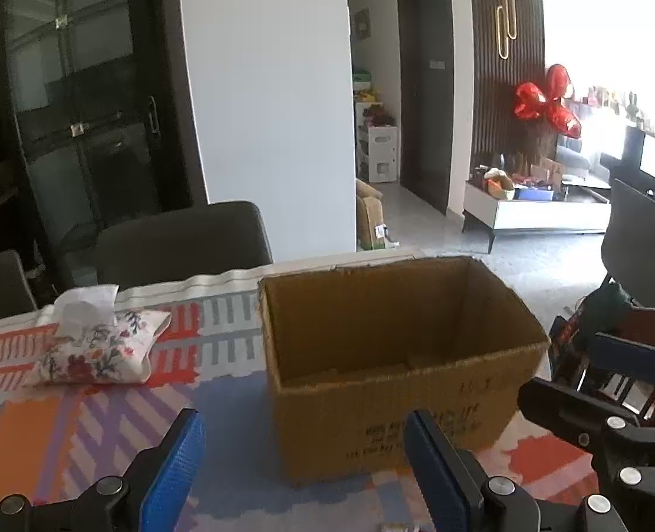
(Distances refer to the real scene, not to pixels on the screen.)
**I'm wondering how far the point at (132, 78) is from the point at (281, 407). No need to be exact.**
1427mm

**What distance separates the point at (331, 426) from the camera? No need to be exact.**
250mm

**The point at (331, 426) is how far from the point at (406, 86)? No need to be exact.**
3522mm

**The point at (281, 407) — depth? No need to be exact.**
230mm

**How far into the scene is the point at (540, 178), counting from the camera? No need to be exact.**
2249mm

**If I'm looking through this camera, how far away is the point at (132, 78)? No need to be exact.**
1131mm

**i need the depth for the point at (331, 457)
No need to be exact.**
276mm

